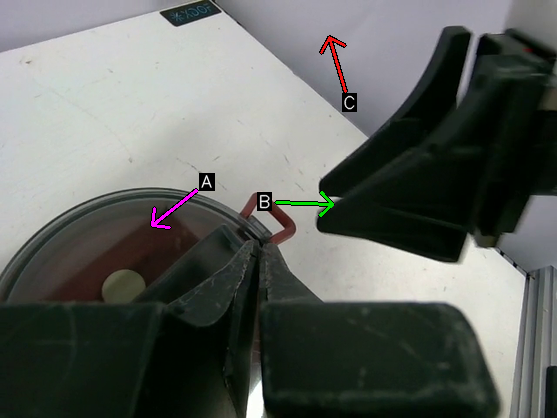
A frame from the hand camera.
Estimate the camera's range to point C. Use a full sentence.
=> The distance between the camera and point C comes out to 21.5 inches.
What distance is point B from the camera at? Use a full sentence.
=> The estimated depth of point B from the camera is 7.8 inches.
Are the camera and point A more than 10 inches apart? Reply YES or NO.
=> NO
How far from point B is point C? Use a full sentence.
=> Point C and point B sit about 17.7 inches from each other.
